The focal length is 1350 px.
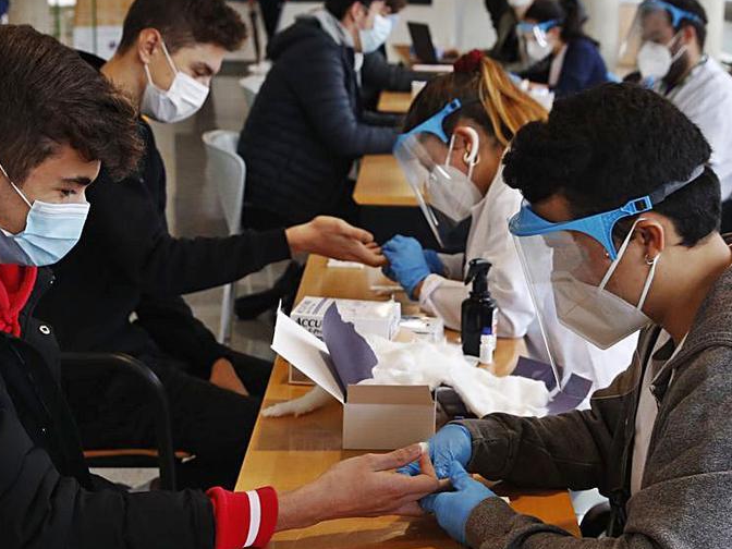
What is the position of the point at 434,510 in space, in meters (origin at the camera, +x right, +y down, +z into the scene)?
(0.09, 0.30, 1.73)

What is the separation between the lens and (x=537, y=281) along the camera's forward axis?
1835mm

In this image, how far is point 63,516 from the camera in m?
1.56

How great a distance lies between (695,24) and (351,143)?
4.42ft

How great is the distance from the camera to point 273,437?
2052 mm

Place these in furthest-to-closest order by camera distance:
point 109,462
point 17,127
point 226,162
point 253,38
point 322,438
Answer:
point 253,38, point 226,162, point 109,462, point 322,438, point 17,127

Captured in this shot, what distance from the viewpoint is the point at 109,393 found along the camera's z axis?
8.50ft

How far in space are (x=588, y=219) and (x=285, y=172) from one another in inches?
129

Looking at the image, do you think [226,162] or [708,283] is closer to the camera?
[708,283]

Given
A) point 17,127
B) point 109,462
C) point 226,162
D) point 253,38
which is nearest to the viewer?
point 17,127

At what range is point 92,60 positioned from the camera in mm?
2728

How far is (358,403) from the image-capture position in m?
1.96

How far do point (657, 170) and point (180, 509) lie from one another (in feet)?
2.27

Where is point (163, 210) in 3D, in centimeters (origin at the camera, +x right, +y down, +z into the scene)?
(-46, -15, 307)

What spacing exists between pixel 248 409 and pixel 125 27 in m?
1.00

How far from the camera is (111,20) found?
10.1m

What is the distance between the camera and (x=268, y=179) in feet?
15.7

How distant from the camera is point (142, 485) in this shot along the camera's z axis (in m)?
3.39

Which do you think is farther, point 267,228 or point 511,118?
point 267,228

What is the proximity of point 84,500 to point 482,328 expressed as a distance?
1066mm

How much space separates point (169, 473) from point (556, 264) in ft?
3.40

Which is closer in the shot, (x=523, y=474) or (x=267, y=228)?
(x=523, y=474)

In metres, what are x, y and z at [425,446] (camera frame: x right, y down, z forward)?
(0.08, 0.23, 1.82)
